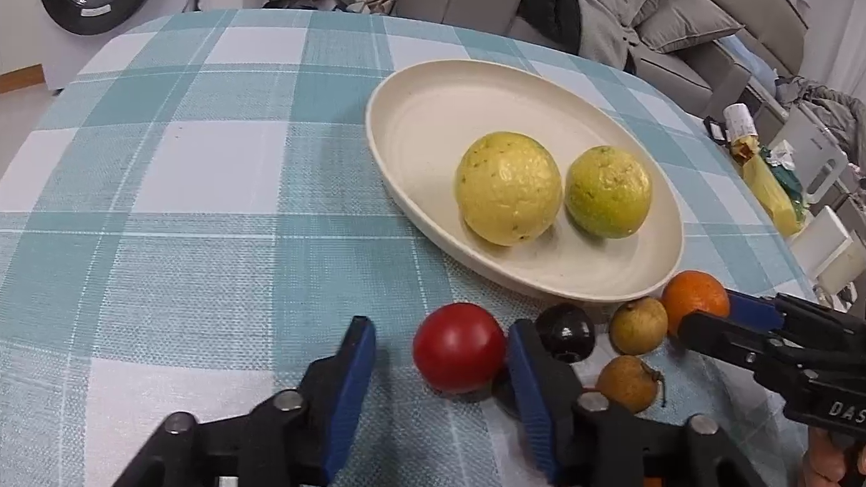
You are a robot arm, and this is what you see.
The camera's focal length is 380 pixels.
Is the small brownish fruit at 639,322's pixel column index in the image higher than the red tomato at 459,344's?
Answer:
yes
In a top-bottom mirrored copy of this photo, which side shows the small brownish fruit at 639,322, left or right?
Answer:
right
